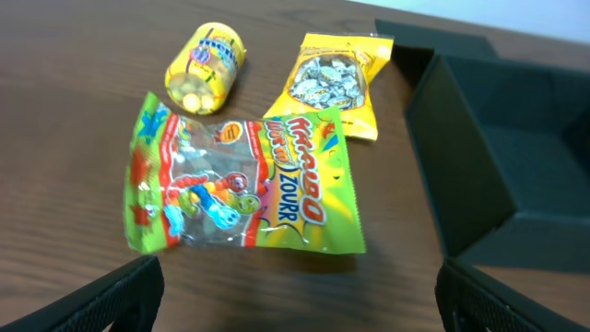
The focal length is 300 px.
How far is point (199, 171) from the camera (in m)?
0.224
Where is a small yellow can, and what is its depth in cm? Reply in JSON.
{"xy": [205, 67], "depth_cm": 26.5}
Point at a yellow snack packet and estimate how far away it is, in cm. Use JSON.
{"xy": [336, 83], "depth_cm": 31.6}
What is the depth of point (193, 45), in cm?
27.8
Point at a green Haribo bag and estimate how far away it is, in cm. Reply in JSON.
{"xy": [239, 180], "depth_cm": 23.0}
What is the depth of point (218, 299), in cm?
19.8
